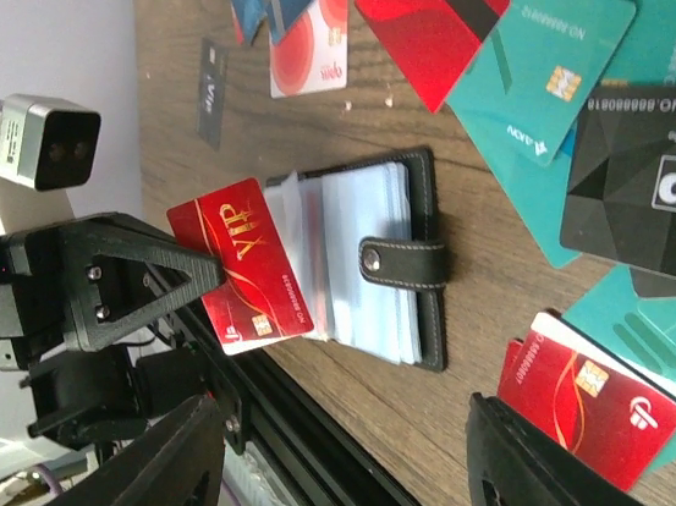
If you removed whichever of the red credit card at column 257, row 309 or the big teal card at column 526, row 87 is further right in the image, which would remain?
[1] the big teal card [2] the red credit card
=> [2]
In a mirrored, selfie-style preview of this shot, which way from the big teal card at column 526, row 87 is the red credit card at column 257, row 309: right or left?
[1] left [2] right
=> [2]
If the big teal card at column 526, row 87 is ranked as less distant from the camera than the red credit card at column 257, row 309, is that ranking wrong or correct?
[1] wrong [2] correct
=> [2]
